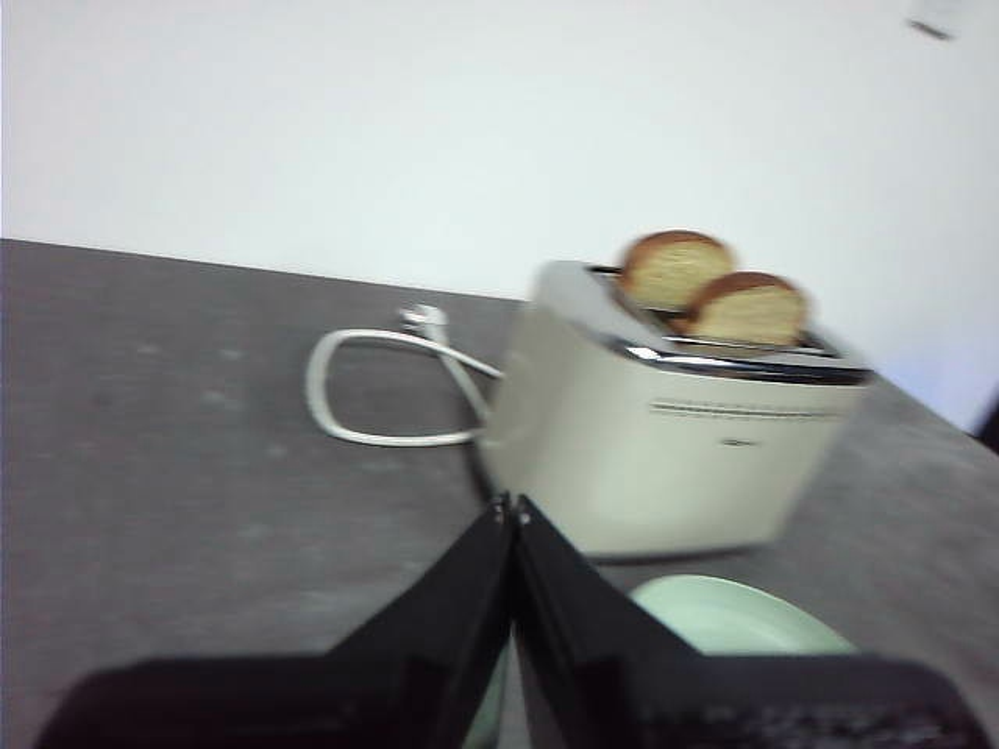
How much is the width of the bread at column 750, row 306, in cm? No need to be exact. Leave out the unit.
5
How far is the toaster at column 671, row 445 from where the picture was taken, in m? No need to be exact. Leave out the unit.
0.45
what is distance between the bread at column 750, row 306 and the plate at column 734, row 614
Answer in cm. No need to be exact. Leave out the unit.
21
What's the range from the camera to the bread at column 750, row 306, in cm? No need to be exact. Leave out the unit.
46
